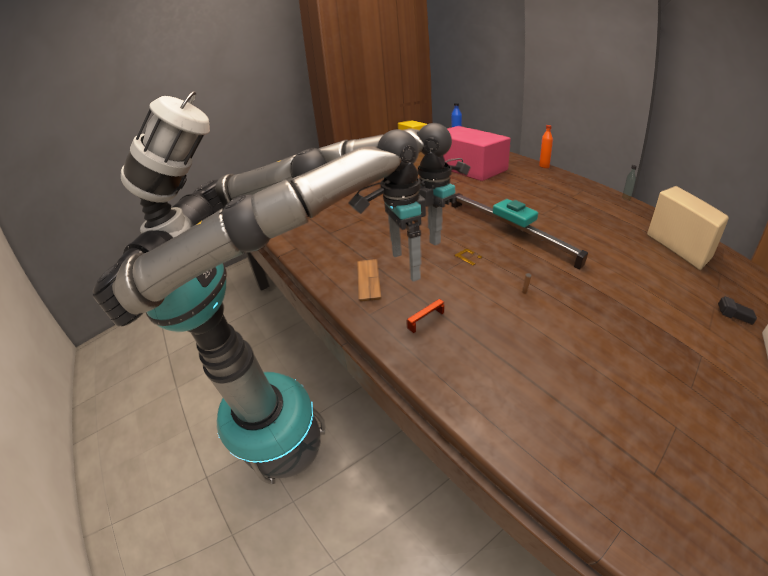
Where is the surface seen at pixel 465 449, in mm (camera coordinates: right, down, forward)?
(154, 305, 586)

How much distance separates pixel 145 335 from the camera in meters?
1.930

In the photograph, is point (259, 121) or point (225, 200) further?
point (259, 121)

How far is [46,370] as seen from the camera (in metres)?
1.316

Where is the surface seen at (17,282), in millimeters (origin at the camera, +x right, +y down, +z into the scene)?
(-2318, -35, 1271)

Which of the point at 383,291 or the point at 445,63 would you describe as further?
the point at 445,63

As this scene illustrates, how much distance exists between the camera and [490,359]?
0.736m

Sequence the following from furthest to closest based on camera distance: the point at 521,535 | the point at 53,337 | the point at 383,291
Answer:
the point at 53,337, the point at 383,291, the point at 521,535

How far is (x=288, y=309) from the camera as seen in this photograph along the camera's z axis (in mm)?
2041

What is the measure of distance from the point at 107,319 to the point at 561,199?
2987mm

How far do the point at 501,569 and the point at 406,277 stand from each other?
108.7 cm

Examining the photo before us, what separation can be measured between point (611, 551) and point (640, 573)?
80 mm

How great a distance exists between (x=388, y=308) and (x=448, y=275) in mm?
216

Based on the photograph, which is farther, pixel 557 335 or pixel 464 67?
pixel 464 67

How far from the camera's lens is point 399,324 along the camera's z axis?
846 millimetres

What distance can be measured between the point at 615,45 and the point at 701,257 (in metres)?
1.472

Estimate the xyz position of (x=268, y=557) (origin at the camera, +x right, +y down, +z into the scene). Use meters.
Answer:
(-0.432, 1.008, 0.953)

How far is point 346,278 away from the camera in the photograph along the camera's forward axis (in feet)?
3.309

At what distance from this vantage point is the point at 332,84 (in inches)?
65.54

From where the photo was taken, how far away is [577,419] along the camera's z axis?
587 millimetres

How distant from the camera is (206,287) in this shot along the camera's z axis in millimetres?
686

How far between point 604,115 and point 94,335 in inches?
154.45

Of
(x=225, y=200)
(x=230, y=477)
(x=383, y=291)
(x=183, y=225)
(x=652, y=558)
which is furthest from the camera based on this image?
(x=230, y=477)
